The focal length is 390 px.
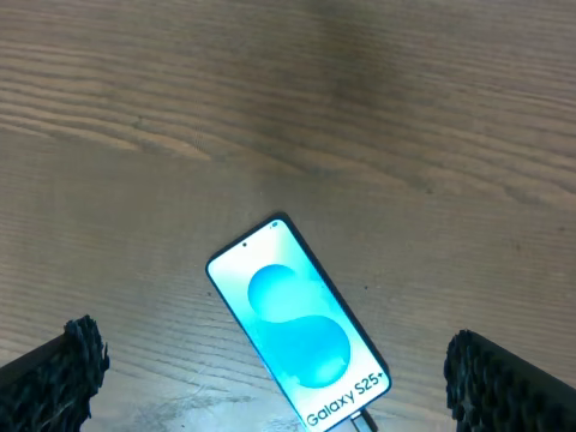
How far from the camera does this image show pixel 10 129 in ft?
1.04

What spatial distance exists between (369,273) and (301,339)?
2.90 inches

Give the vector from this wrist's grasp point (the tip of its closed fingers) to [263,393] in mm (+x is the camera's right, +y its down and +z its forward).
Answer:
(-15, 103, 205)

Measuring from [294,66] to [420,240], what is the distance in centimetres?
17.7

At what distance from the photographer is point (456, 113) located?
325mm

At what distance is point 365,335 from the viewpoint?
306mm

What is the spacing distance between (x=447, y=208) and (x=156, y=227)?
0.769ft

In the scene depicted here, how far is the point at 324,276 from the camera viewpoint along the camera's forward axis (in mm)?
310

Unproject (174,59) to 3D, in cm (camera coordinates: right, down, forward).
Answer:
(-9.7, -13.3, 32.7)

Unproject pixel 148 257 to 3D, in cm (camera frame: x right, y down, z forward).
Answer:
(-11.3, 3.3, 31.0)

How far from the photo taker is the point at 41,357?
78 mm

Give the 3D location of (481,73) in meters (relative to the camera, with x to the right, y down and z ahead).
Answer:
(0.161, -0.119, 0.329)

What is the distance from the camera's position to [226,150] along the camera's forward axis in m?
0.32

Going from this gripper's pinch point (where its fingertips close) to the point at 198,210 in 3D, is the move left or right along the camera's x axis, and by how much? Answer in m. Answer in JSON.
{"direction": "left", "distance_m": 0.068}

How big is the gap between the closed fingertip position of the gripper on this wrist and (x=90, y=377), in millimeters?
46

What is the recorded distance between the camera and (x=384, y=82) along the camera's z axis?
0.33 meters

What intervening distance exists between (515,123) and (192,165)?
0.27 metres

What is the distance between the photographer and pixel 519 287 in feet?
1.02

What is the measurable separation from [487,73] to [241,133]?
0.693ft

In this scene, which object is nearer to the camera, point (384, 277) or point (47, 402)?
point (47, 402)

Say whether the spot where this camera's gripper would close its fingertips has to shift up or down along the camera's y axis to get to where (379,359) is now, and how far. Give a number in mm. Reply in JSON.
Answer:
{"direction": "down", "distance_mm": 77}

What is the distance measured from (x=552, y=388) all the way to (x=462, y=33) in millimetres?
338

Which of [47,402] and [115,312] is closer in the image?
[47,402]

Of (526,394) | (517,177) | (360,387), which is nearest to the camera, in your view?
(526,394)

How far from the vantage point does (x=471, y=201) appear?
31.8 centimetres

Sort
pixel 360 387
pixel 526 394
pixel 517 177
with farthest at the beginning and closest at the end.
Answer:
pixel 517 177, pixel 360 387, pixel 526 394
